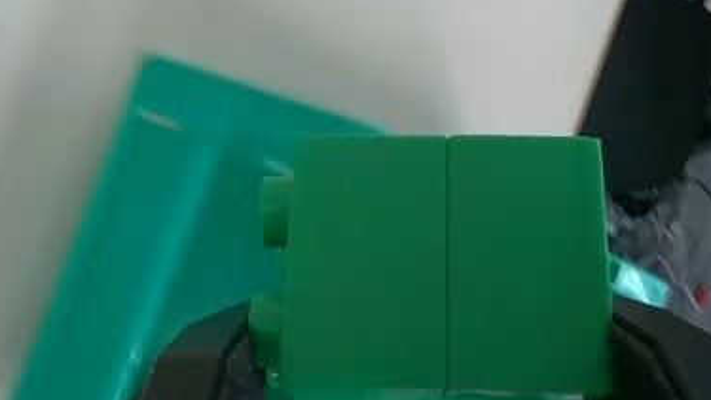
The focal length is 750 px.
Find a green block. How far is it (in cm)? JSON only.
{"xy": [529, 298], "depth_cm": 8.9}
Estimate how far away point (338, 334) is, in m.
0.089
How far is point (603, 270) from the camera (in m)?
0.090
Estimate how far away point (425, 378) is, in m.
0.087
